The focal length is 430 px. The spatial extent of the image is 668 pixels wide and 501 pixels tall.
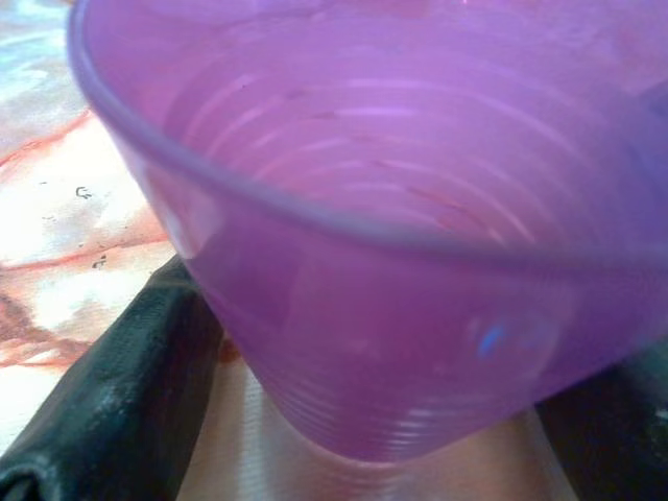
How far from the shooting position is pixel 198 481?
3.16 inches

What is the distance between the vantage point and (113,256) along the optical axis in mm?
121

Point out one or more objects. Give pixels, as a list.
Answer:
- cup (418, 261)

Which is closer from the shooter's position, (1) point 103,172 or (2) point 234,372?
(2) point 234,372

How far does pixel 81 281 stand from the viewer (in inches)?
4.52

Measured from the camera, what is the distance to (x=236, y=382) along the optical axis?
91 mm

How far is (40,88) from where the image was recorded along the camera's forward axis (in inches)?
7.35

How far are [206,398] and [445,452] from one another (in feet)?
0.16

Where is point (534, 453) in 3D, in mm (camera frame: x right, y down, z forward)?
(40, 42, 84)

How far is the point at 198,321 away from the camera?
0.268 ft

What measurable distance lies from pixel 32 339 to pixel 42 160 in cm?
8.0

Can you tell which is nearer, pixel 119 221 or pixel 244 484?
pixel 244 484

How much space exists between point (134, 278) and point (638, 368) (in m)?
0.11

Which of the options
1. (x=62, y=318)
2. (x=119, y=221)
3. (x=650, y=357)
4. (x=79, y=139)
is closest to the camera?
(x=650, y=357)

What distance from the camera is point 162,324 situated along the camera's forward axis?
66mm

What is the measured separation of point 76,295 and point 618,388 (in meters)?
0.12

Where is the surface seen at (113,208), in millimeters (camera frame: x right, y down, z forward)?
(-70, -12, 135)

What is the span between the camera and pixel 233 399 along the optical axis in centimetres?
9.0
